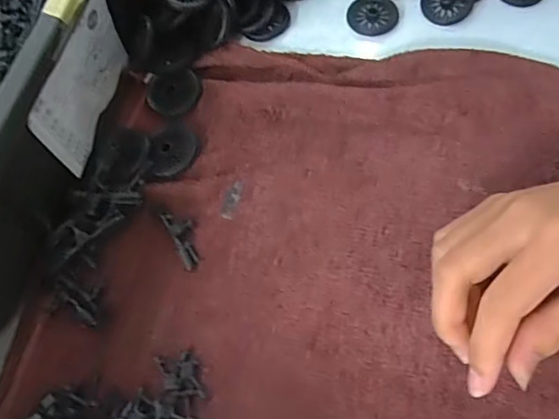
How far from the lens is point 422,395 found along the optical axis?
11.19 inches

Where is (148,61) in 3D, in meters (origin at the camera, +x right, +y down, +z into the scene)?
(-0.090, -0.104, 0.378)

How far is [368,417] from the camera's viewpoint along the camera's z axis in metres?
0.28

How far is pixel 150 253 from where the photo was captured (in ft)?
1.10

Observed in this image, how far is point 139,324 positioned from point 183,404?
0.05 m

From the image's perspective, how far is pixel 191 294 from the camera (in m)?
0.32

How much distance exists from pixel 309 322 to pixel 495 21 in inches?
9.80

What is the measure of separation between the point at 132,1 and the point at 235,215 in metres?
0.17

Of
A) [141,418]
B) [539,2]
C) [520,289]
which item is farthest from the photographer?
[539,2]

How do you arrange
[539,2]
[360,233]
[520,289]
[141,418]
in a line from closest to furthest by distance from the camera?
[520,289] < [141,418] < [360,233] < [539,2]

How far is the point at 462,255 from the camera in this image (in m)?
0.24

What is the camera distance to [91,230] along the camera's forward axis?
332 mm

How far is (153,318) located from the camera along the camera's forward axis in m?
0.32

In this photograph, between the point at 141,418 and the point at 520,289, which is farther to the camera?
the point at 141,418

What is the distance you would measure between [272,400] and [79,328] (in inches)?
4.56

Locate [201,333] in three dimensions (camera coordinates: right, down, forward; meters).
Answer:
(-0.041, 0.066, 0.313)

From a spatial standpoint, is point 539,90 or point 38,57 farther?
point 539,90

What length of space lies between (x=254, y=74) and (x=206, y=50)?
4.0 centimetres

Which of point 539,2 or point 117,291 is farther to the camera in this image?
point 539,2

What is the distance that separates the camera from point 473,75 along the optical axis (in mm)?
346

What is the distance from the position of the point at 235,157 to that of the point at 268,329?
0.368 feet

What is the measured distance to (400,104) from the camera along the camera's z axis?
339 mm

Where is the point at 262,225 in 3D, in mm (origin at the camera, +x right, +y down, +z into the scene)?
(-9, 8, 334)
